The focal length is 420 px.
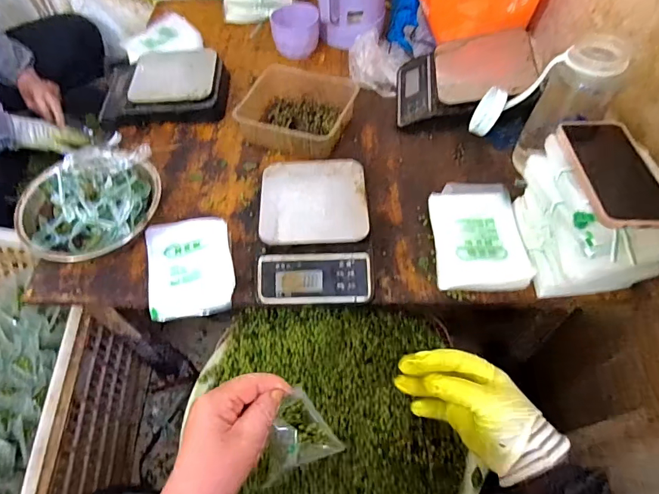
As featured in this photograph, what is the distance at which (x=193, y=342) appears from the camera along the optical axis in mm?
933

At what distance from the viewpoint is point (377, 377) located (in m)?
0.541

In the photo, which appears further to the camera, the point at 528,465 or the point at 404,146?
the point at 404,146

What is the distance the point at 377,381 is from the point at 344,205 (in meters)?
0.235

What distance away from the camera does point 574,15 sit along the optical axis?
681 millimetres

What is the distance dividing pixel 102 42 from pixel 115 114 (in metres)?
0.473

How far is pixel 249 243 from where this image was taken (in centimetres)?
60.0

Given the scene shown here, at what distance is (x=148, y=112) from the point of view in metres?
0.736

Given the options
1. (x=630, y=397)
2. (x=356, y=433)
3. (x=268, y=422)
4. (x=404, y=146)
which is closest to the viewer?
(x=268, y=422)

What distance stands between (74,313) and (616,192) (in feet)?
2.729

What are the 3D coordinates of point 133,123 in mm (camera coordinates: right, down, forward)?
(-349, -219, 745)

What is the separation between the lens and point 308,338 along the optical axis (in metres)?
0.562

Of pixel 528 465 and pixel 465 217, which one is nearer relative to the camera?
pixel 528 465

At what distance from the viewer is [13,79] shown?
3.047 feet

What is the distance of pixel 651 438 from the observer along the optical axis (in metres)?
0.516

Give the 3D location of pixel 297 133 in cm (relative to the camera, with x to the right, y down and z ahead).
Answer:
(-5.0, -17.5, 65.9)

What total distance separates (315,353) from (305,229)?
163 millimetres

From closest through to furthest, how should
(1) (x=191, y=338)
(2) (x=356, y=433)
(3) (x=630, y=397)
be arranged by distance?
(2) (x=356, y=433)
(3) (x=630, y=397)
(1) (x=191, y=338)

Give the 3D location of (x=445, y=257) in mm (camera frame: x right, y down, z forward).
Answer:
(153, 14, 564)

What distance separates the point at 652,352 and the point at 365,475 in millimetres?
385

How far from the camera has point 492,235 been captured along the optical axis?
0.575 metres

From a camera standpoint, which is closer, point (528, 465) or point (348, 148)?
point (528, 465)

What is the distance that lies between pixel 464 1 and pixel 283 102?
34.5 cm
